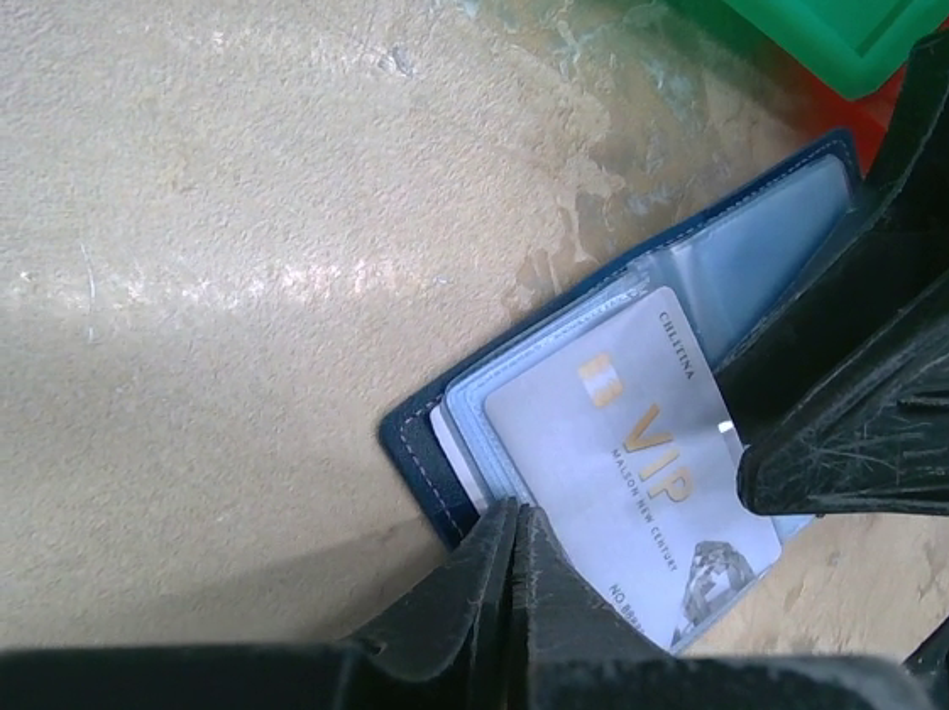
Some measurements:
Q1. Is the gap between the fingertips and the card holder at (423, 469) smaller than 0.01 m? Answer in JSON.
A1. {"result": false}

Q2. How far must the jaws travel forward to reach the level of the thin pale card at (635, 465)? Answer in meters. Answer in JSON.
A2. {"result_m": 0.016}

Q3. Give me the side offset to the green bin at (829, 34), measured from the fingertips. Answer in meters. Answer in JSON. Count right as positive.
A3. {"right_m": 0.083}

